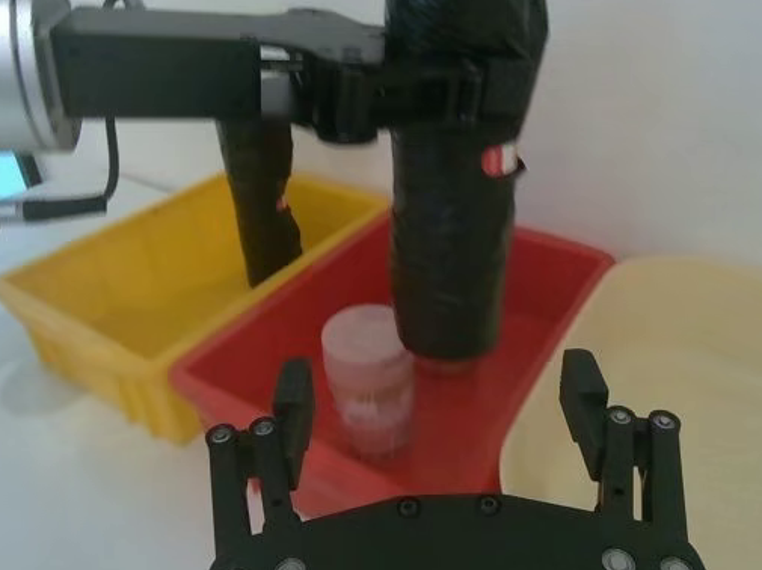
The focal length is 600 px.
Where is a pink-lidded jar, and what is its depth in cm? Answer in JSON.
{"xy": [367, 361], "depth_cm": 30.4}
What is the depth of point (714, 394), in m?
0.39
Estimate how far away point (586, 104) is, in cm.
39.3
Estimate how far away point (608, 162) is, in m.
0.40
